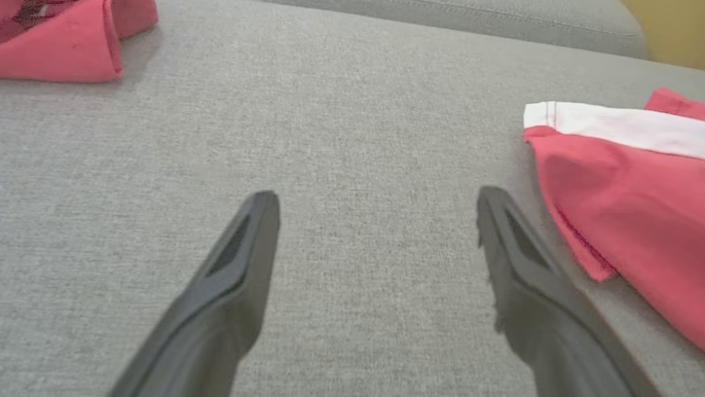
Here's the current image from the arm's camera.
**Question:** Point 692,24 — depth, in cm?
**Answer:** 64

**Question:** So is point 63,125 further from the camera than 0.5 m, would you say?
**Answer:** no

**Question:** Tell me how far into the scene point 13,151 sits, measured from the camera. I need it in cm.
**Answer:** 23

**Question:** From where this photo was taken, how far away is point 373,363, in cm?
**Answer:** 18

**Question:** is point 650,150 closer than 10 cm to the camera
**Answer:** no

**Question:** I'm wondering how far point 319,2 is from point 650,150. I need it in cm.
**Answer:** 43

